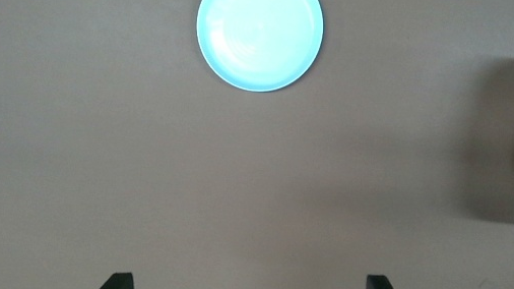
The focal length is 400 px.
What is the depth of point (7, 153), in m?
0.640
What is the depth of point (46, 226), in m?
0.659
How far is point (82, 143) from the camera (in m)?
0.633
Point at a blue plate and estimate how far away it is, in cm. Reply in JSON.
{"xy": [261, 15], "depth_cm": 58.4}
